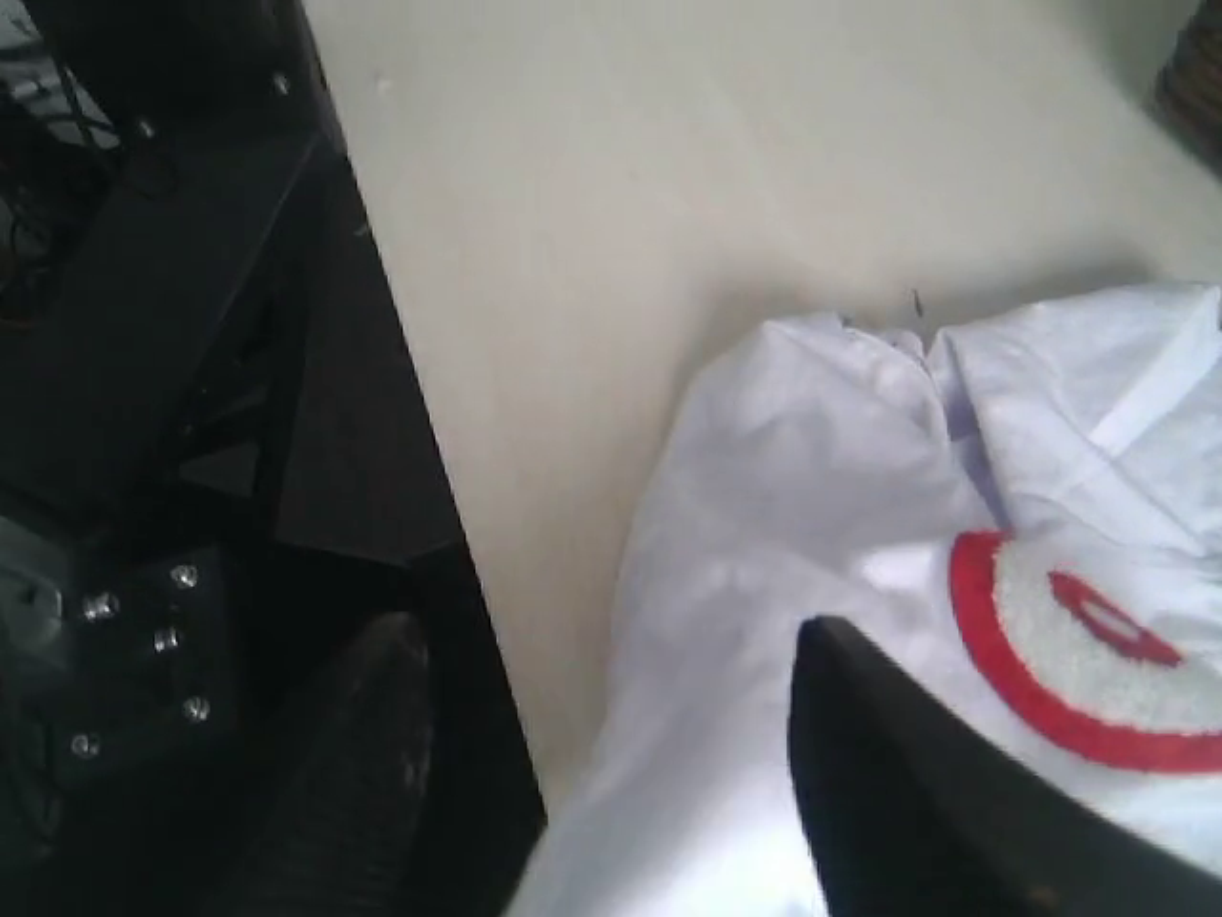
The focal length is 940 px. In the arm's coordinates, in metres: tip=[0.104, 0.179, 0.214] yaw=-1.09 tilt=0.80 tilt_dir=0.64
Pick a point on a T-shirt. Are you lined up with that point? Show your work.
T-shirt: at (821, 478)
Where the gripper would land if lowered vertically: (684, 768)
Error right in the image ≈ 0.047 m
Error up in the image ≈ 0.098 m
Image right, in the arm's axes = (cos(yaw), sin(yaw)) = (cos(-1.09), sin(-1.09)) = (0.462, -0.887)
Image up, in the arm's axes = (-sin(yaw), cos(yaw)) = (0.887, 0.462)
Move = error right × image right + error up × image up = 0.047 × (0.462, -0.887) + 0.098 × (0.887, 0.462) = (0.109, 0.004) m
Target = tip + move = (0.104, 0.179) + (0.109, 0.004) = (0.213, 0.183) m
Length of the move = √(0.109² + 0.004²) = 0.109 m
Lined up (within 0.02 m)? 0.109 ≥ 0.02, so no
